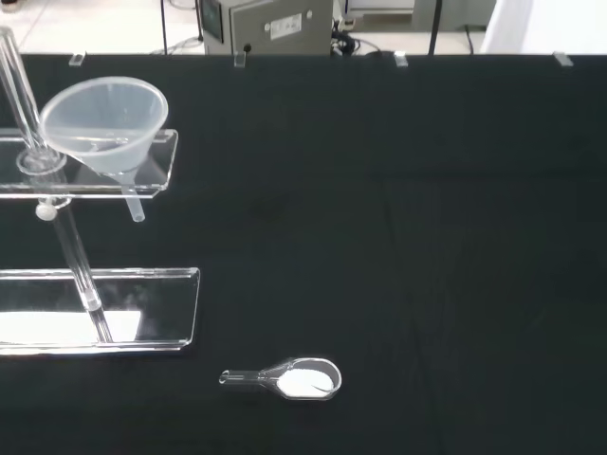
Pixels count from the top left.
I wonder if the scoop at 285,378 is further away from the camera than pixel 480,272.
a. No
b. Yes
a
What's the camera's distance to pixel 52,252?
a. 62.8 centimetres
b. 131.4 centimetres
a
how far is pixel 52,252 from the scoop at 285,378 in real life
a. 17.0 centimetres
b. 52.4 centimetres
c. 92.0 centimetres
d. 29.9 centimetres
d
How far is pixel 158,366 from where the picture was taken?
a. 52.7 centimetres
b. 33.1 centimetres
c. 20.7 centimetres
a
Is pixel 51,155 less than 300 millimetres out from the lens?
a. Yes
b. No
b
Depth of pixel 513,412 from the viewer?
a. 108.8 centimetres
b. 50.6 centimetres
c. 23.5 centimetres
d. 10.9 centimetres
b
